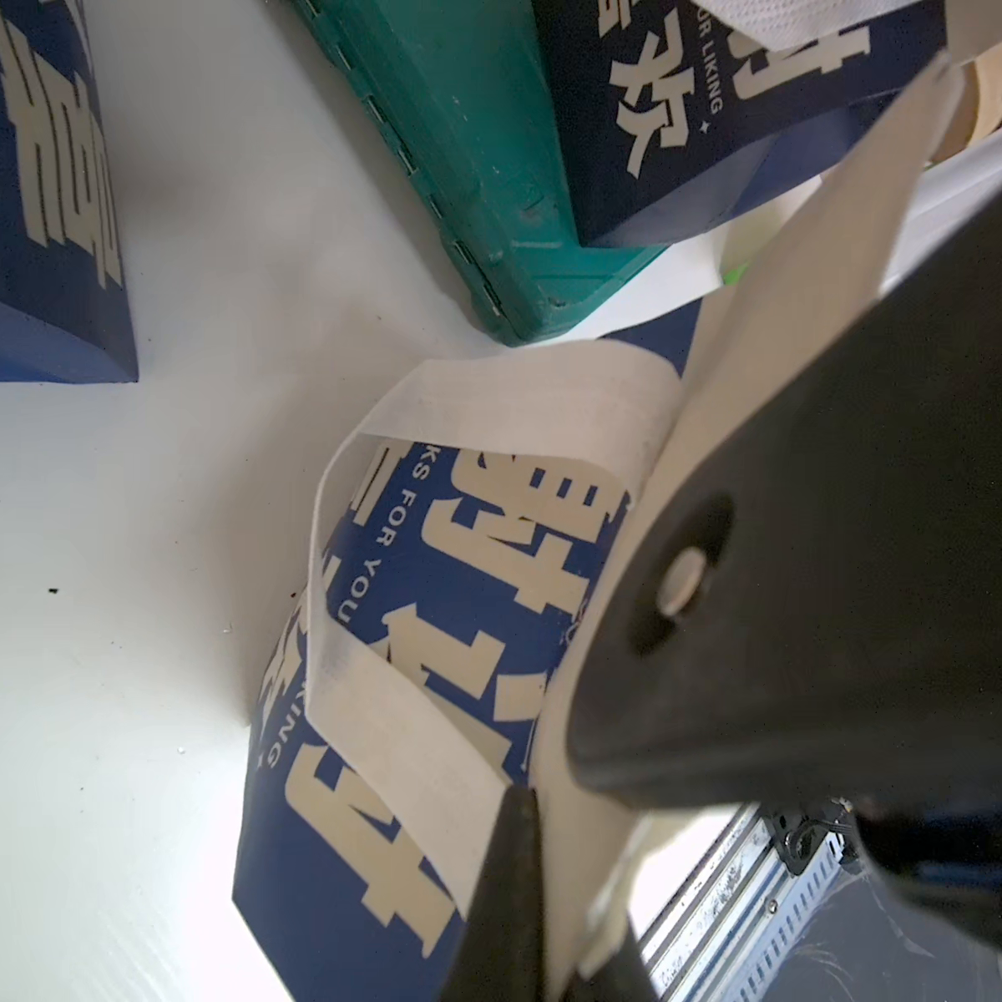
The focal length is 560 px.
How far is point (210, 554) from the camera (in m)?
0.259
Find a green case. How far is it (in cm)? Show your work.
Pixel: (437, 60)
Endpoints: (408, 178), (549, 95)
Span in pixels = sqrt((549 - 408)^2 + (178 - 95)^2) = 164 px
True span ≈ 8.5 cm
Distance = focal length * true span / span in pixels = 560 * 8.5 / 164 = 29.0 cm
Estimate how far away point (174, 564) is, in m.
0.252
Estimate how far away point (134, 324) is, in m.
0.247
